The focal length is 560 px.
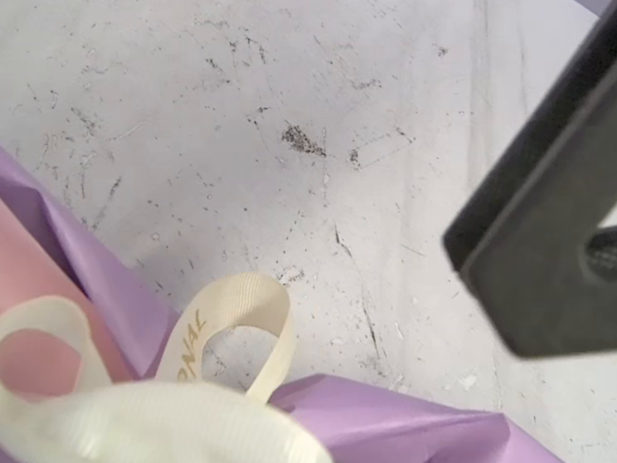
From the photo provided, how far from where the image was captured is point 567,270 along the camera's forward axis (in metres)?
0.077

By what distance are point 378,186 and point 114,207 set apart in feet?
0.471

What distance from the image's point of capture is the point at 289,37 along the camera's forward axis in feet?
1.200

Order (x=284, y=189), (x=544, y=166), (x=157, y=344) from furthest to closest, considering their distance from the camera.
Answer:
(x=284, y=189) > (x=157, y=344) > (x=544, y=166)

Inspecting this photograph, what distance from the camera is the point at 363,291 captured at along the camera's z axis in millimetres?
283

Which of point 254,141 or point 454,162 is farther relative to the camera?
point 454,162

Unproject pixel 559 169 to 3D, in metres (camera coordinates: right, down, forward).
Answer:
(0.034, -0.008, 0.074)

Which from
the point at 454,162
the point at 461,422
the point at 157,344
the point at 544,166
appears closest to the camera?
the point at 544,166

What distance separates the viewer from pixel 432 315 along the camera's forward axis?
0.942ft

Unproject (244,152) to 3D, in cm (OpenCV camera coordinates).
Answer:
(-3.5, -4.1, 30.5)

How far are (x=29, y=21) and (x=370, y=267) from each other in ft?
0.742

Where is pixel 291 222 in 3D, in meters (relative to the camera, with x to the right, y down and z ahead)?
(-0.009, -0.005, 0.291)

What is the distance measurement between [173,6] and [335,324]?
215mm

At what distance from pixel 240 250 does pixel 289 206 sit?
38 millimetres

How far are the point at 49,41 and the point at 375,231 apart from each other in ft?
0.668

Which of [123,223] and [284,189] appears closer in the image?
[123,223]

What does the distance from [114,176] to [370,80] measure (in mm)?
178

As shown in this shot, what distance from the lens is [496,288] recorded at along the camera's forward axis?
0.263 feet

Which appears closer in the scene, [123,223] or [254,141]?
[123,223]

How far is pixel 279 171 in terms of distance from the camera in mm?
306

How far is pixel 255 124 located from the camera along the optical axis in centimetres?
31.8

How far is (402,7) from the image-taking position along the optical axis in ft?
1.381

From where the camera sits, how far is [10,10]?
0.308 m
